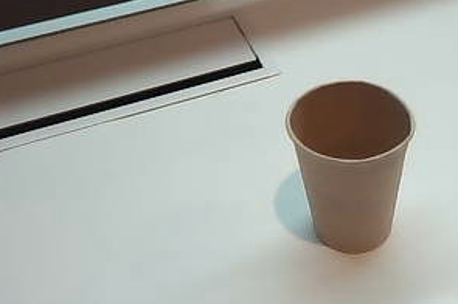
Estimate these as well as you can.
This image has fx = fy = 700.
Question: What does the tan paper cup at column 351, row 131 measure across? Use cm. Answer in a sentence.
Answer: The estimated width of the tan paper cup at column 351, row 131 is 6.5 cm.

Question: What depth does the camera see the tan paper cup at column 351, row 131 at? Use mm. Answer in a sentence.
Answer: The depth of the tan paper cup at column 351, row 131 is 457 mm.

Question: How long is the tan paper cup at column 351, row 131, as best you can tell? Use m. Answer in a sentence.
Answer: Physically, the tan paper cup at column 351, row 131 is about 0.105 m in length.

